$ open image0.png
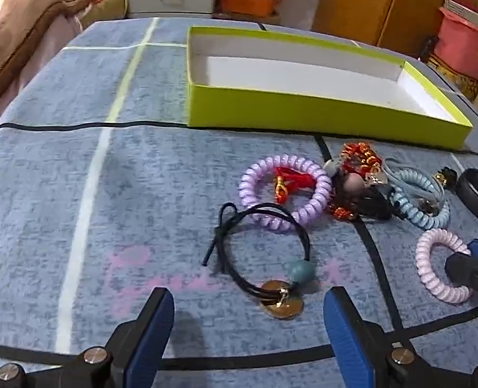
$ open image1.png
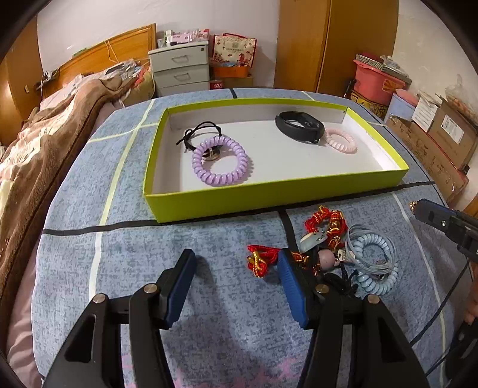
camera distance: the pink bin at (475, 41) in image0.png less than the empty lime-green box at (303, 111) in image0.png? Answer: Nope.
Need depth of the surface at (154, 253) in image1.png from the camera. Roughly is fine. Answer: 12 centimetres.
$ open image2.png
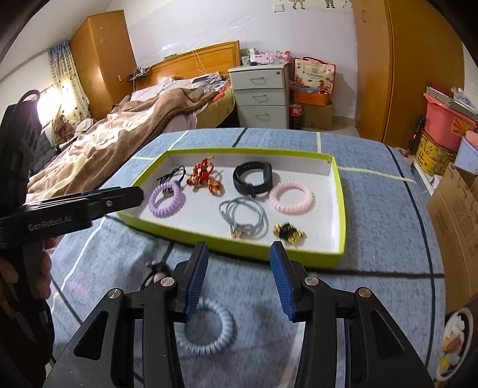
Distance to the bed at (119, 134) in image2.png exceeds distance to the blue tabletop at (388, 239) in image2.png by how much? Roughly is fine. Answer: 56 centimetres.
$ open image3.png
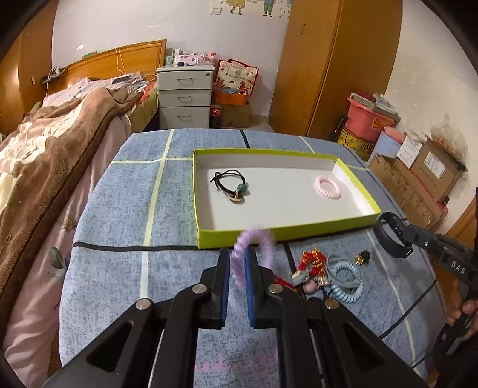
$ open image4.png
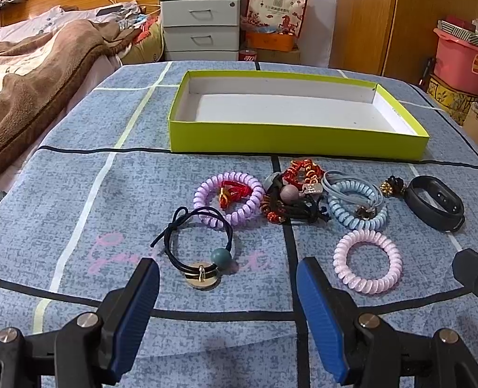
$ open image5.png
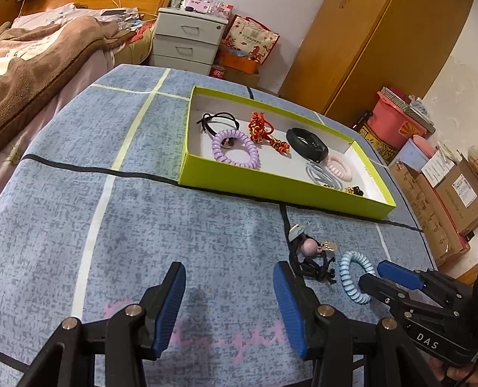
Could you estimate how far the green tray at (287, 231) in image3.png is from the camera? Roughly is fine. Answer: 19 centimetres.
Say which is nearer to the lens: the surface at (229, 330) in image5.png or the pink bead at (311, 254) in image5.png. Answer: The surface at (229, 330) in image5.png.
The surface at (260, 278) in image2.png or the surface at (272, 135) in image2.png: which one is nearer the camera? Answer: The surface at (260, 278) in image2.png.
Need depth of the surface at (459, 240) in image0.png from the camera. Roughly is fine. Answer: 17 centimetres.
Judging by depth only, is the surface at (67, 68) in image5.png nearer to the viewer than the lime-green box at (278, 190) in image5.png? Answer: Nope.
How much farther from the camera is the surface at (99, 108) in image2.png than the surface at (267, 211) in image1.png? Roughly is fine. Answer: 154 centimetres.
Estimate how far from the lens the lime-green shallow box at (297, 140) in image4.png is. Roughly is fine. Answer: 26 centimetres.
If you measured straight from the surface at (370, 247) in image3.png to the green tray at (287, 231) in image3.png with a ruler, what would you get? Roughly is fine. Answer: 15 centimetres.
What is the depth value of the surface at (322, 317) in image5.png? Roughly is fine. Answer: 7 centimetres.
